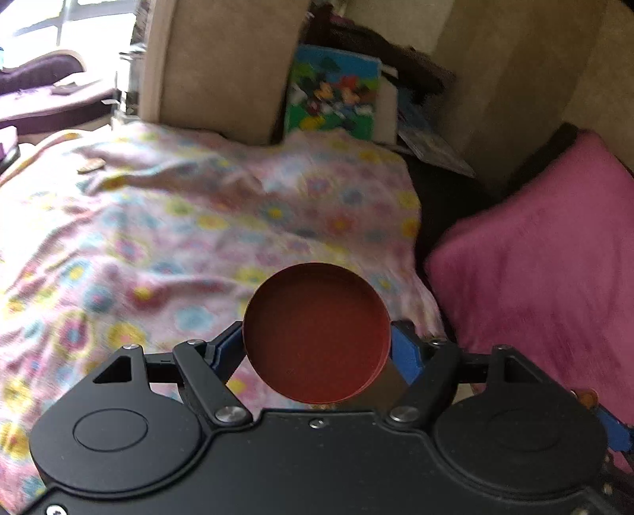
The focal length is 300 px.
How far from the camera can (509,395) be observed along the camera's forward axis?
0.061 metres

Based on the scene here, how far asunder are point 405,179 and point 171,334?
565 mm

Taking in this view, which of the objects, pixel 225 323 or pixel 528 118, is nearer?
pixel 225 323

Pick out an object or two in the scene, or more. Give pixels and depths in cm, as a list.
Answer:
- pink pillow [534, 277]: 40.7 cm
- beige pillar [222, 67]: 61.1 cm
- colourful puzzle box [333, 94]: 71.8 cm
- round red lid [317, 335]: 14.2 cm
- flowered pink bedspread [158, 237]: 43.0 cm

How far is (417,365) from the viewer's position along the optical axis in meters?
0.104

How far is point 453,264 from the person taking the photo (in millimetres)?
553

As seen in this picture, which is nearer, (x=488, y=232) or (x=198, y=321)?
(x=198, y=321)

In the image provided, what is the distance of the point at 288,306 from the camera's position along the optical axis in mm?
149

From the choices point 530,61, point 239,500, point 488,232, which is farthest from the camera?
point 530,61

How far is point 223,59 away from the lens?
59.6 cm

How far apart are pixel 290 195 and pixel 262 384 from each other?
0.365 metres

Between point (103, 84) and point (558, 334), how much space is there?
170.9cm

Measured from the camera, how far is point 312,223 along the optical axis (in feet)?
1.891

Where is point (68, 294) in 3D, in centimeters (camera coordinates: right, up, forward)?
(-35.6, -5.1, 30.5)

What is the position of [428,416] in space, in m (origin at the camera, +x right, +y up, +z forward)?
(0.026, -0.038, 0.060)

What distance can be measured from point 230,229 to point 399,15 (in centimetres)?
295.3

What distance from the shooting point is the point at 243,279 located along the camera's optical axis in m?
0.422

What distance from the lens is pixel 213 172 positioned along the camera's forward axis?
0.548 metres
